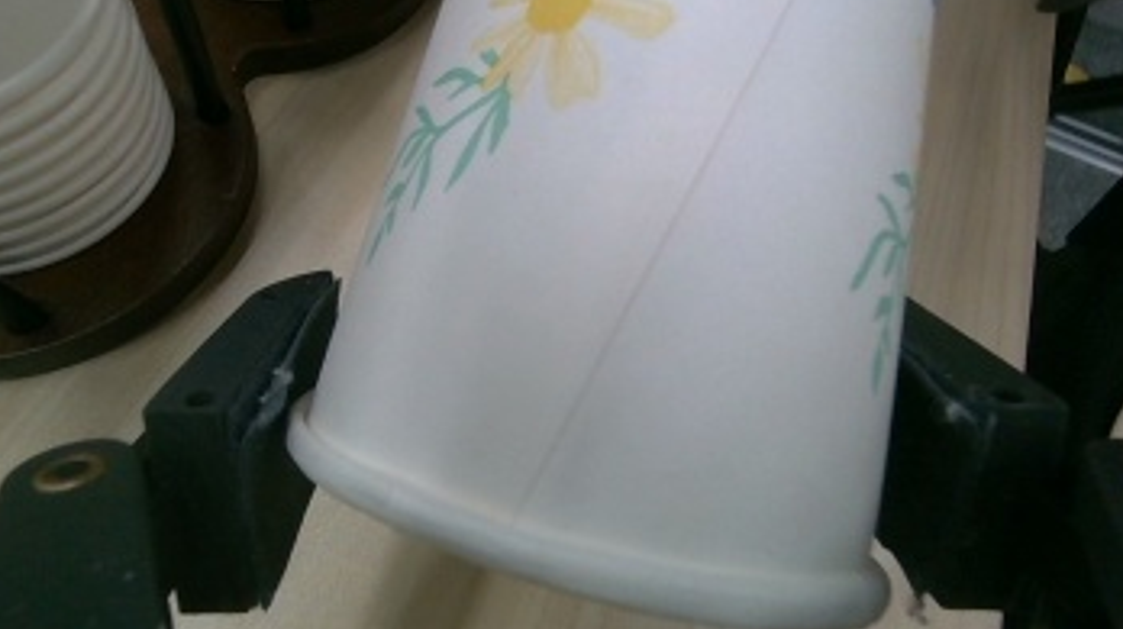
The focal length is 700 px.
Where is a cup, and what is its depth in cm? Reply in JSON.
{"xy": [640, 237], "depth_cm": 5.0}
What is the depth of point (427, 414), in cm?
5.3
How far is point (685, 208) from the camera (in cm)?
5.0
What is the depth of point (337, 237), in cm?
17.8
